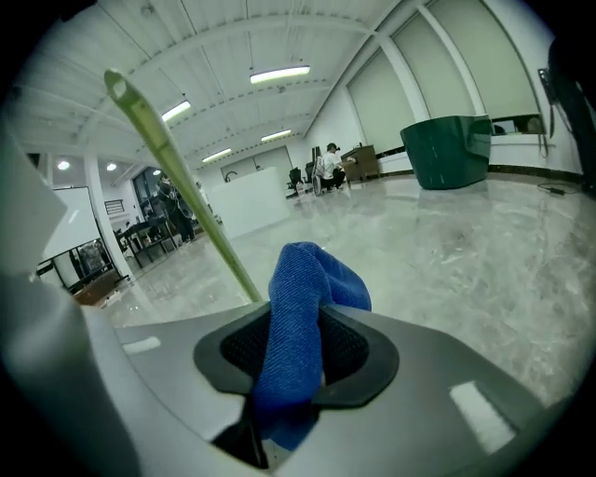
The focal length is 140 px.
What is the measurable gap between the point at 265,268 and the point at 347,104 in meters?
4.34

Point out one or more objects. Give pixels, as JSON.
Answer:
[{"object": "dark green bin", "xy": [452, 150]}, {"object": "blue cloth", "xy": [307, 279]}]

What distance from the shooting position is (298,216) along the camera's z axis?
138.9cm

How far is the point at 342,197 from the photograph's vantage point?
1724 mm

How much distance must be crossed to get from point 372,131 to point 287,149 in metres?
3.62

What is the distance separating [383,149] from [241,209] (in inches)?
128.02

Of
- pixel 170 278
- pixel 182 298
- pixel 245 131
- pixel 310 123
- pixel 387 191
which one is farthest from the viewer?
pixel 310 123

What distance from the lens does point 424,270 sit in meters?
0.28

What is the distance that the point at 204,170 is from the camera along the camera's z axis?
4.85m

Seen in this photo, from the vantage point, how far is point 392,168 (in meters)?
2.49

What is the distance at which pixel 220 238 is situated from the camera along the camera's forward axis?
0.444 feet

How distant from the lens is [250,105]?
2.88 metres

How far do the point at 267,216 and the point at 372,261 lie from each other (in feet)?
4.01

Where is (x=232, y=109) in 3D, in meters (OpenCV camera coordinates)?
(-1.705, -3.178, 2.735)

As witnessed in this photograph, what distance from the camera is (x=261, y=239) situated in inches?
40.22

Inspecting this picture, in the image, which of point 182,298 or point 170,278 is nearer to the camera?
point 182,298

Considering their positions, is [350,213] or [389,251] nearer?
[389,251]

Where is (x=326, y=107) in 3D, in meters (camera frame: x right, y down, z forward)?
(0.891, -4.048, 3.625)
